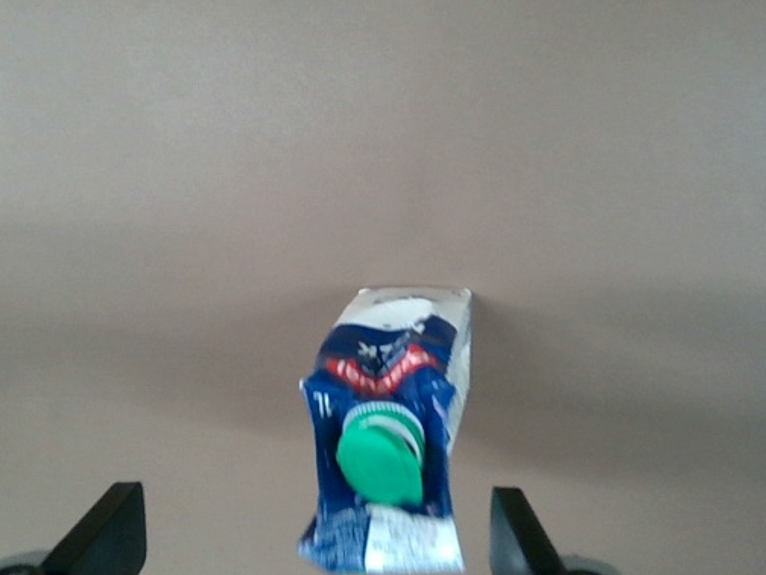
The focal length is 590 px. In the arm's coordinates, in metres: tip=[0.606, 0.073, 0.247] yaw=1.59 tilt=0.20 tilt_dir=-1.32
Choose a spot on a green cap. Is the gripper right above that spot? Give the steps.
Green cap: at (383, 443)
Going straight down, the gripper lands at: (355, 436)
Error right in the picture ~ 0.010 m
Error up in the picture ~ -0.001 m
Picture right, in the arm's axes = (cos(yaw), sin(yaw)) = (cos(1.59), sin(1.59)) = (-0.019, 1.000)
Picture up, in the arm's axes = (-sin(yaw), cos(yaw)) = (-1.000, -0.019)
Move = error right * picture right + error up * picture up = 0.010 * (-0.019, 1.000) + (-0.001) * (-1.000, -0.019) = (0.001, 0.010) m
Target = tip + move = (0.606, 0.073) + (0.001, 0.010) = (0.607, 0.083) m
Length of the move = sqrt(0.001**2 + 0.010**2) = 0.010 m
Lined up (within 0.02 m)? 0.010 < 0.02, so yes
